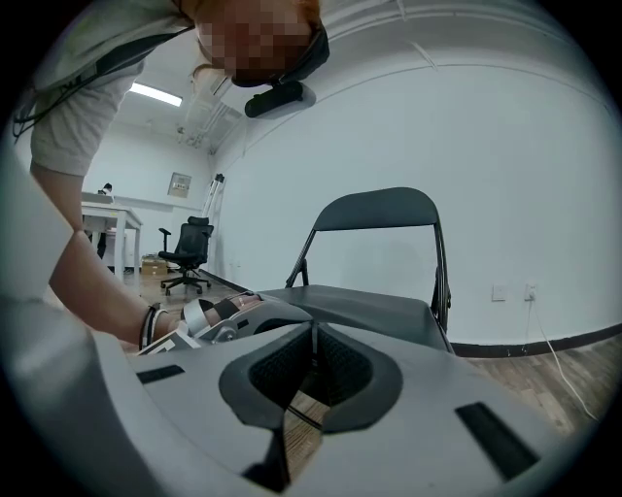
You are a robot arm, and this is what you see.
(1) Order the spot at pixel column 288, row 202 and the spot at pixel column 215, row 266 by distance to the camera: which is closest? Use a full sentence.
Solution: From the camera's viewpoint, the closer of the spot at pixel column 288, row 202 and the spot at pixel column 215, row 266 is the spot at pixel column 288, row 202.
(2) I'd like the distance from the camera to the spot at pixel column 317, row 245. Report lengths in meters. Round it. Use a full sentence.
Solution: The spot at pixel column 317, row 245 has a depth from the camera of 1.0 meters.
(3) Please estimate how far the spot at pixel column 302, row 217 lies from the spot at pixel column 418, row 262. Report lengths in meters. Round it. Use a full sentence.
Solution: The direct distance between the spot at pixel column 302, row 217 and the spot at pixel column 418, row 262 works out to 0.8 meters.
(4) does the spot at pixel column 418, row 262 exceed 2 meters in distance from the camera
Return a boolean.
Solution: False
